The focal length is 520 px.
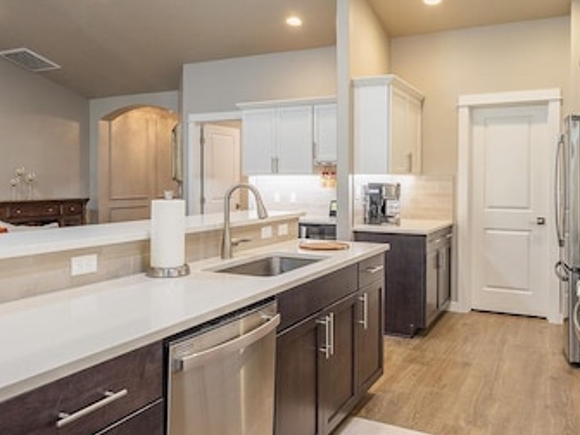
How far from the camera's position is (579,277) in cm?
347

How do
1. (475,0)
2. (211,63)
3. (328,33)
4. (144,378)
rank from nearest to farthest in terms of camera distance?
(144,378)
(475,0)
(328,33)
(211,63)

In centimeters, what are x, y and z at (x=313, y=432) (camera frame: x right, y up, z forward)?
(11, -97, 242)

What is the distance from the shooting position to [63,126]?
8.05 metres

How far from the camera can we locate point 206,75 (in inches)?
257

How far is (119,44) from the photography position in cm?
633

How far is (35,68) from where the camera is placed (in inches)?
289

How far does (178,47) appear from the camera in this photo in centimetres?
620

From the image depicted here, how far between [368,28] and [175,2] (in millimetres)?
2031

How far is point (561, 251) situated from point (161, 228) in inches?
117

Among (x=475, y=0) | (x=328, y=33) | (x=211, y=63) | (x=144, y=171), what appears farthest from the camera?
(x=144, y=171)

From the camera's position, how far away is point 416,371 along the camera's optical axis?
12.1 ft

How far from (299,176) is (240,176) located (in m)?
1.73

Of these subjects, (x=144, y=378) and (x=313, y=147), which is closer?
(x=144, y=378)

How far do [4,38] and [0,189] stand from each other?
6.84 ft

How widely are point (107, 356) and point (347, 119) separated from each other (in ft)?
11.3

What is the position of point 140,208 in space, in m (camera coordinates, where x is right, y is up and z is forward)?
(-2.65, 0.19, 9.24)

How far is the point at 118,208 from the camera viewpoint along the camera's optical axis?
8.85 metres

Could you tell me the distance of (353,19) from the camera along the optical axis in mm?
4313

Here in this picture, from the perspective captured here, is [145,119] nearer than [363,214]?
No

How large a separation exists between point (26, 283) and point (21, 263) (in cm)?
8

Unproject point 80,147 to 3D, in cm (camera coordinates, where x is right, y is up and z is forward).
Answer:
(-339, 115, 837)

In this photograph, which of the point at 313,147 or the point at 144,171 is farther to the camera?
the point at 144,171
